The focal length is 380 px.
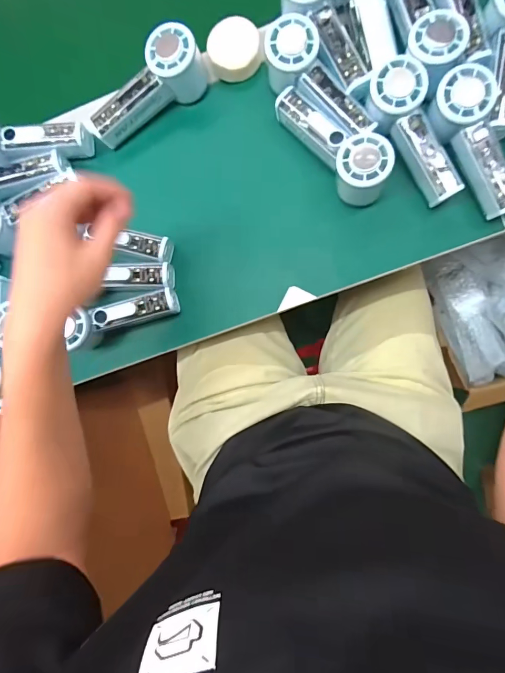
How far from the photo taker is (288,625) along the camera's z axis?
0.668 ft

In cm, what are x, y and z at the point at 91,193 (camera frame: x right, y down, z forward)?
(-12.6, -11.2, 29.4)

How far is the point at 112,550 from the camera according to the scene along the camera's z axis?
2.637 feet

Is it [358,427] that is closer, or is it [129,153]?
[358,427]

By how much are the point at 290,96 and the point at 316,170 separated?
0.089m

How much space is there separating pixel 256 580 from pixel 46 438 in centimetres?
20.7

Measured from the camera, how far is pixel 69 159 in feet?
1.544

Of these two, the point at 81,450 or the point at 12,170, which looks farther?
the point at 12,170

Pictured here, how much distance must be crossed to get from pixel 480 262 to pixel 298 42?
51.0 cm

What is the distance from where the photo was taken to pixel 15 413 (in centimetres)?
29.6

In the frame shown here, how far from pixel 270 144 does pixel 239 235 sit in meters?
0.124

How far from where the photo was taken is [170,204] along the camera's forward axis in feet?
1.719

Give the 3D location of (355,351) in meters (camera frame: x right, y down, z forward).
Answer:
(0.155, 0.023, 0.566)

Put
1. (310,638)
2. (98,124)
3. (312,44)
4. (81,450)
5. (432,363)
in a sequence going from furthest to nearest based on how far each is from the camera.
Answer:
(432,363)
(98,124)
(312,44)
(81,450)
(310,638)

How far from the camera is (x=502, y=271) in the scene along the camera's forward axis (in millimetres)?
680

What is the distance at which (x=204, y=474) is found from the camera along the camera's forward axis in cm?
50.4

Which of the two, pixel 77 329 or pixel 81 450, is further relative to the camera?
pixel 77 329

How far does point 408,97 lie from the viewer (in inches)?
15.25

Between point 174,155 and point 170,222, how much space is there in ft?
0.281

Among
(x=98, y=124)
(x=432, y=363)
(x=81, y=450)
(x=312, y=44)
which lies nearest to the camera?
(x=81, y=450)

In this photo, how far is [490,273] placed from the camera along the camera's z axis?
69.6cm

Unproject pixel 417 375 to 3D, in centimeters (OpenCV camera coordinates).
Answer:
(22.0, 5.2, 50.1)

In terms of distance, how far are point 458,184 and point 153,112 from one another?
36.5cm
